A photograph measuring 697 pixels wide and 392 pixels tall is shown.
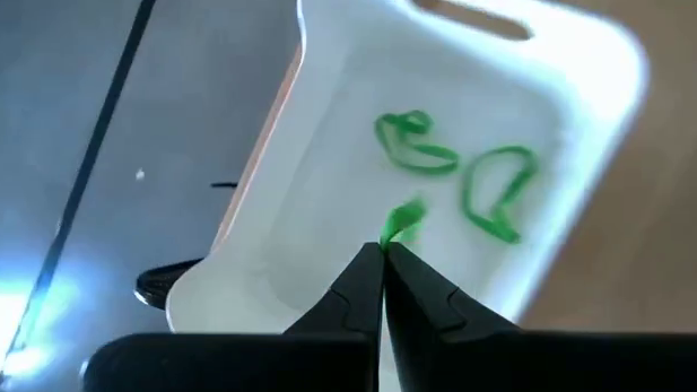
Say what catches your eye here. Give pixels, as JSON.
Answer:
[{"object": "green rubber band", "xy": [400, 221]}]

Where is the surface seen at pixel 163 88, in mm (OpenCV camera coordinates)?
(-492, -285, 971)

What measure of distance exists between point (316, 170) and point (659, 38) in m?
0.194

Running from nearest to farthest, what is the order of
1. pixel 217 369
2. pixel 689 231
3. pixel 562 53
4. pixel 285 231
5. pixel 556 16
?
pixel 217 369 → pixel 556 16 → pixel 562 53 → pixel 689 231 → pixel 285 231

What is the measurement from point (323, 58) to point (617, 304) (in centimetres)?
19.8

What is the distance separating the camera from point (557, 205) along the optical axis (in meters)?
0.193

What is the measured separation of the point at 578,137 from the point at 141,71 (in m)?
1.103

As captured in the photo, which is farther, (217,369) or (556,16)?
(556,16)

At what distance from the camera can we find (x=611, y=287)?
18.5cm

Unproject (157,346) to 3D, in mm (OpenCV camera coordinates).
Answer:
(-18, 14, 35)

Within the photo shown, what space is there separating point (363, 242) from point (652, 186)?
154 millimetres

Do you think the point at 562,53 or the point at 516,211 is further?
the point at 516,211

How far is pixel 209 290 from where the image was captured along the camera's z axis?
19.5cm

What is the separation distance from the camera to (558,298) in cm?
19.3

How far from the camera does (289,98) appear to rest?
0.610 ft

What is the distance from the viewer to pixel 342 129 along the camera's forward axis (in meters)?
0.227

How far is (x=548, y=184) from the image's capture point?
0.195 meters

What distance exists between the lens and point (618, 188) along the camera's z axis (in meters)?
0.185
